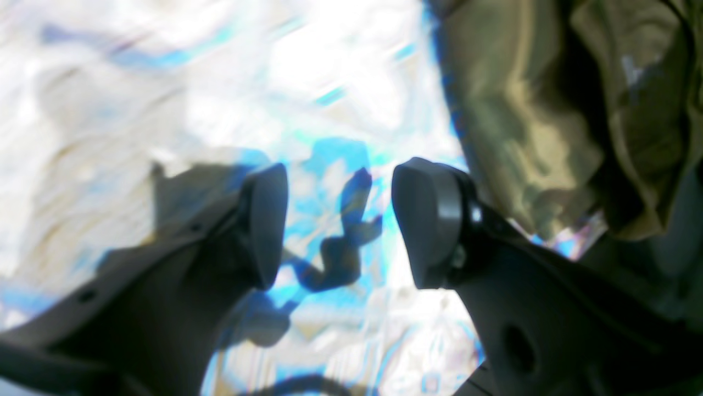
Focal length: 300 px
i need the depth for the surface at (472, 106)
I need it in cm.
Approximately 17.1 centimeters.
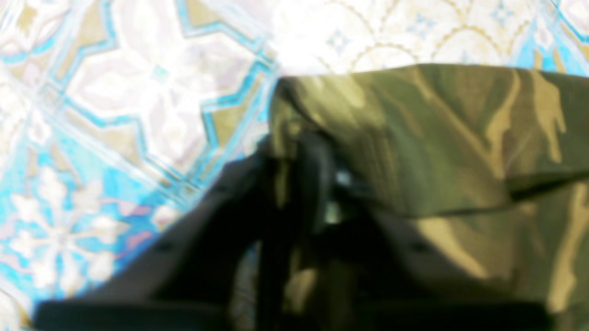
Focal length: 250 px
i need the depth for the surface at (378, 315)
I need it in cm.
Approximately 4.1 centimeters.
